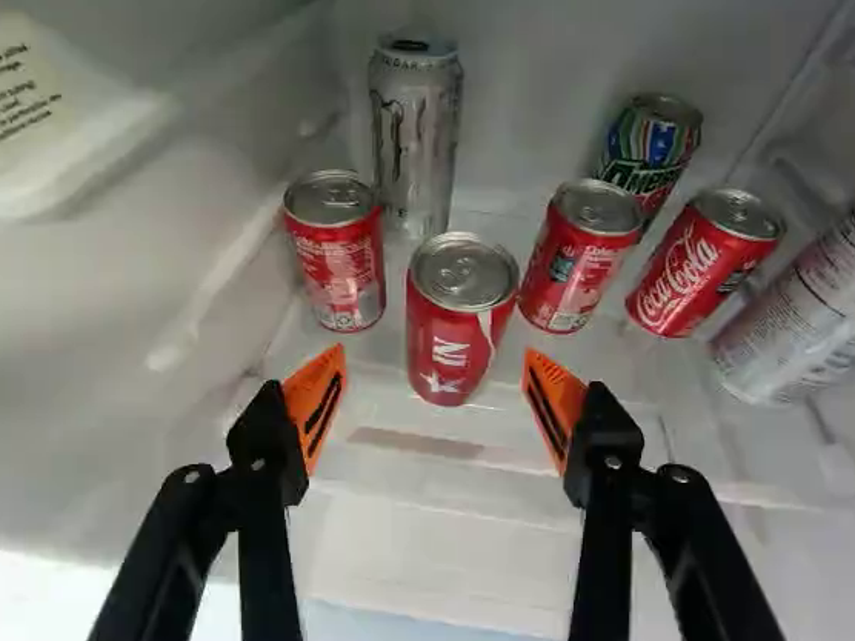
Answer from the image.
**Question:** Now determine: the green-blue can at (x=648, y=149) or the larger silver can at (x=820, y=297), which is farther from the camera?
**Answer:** The green-blue can, by depth.

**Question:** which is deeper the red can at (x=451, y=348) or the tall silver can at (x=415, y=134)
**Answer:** The tall silver can, it's more distant.

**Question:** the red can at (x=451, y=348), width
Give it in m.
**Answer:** Best guess: 0.051 metres.

